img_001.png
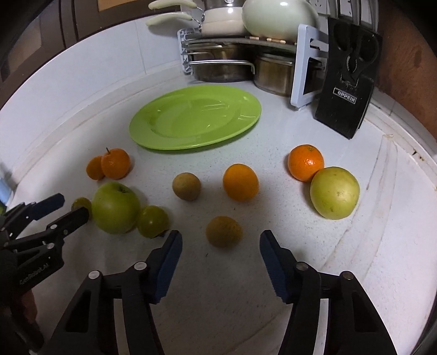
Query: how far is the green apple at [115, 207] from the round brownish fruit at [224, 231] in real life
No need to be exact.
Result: 9 centimetres.
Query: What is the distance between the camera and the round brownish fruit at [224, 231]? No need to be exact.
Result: 12 centimetres.
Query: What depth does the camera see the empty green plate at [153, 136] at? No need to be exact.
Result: 22 centimetres.
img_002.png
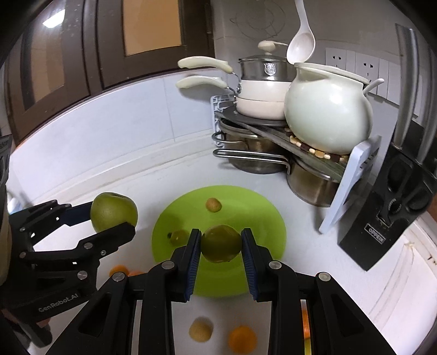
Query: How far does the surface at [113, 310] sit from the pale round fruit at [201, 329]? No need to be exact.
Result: 16 centimetres.
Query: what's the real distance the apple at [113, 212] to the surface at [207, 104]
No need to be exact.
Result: 42 centimetres.
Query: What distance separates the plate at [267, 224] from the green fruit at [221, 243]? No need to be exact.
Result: 18 centimetres.
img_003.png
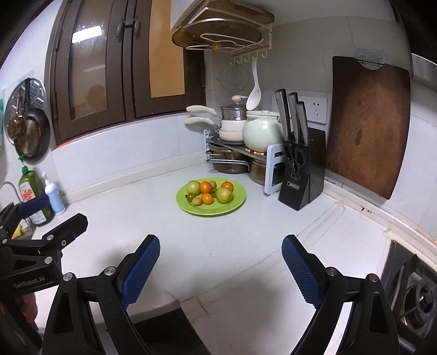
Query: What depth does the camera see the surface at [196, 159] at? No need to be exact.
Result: 79 centimetres.
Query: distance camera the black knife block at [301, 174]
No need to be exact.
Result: 42 centimetres.
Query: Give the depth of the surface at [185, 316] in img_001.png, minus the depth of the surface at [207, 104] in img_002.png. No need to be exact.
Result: -35 centimetres.
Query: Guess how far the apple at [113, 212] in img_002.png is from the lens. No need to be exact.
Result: 12 centimetres.
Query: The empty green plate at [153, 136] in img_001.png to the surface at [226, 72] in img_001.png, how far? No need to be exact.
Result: 28 centimetres.
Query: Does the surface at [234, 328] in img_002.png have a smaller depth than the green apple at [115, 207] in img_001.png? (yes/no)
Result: No.
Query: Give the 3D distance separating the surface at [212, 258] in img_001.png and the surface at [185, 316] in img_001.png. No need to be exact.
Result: 6 centimetres.
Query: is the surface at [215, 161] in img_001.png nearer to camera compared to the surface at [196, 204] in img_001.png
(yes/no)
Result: No.
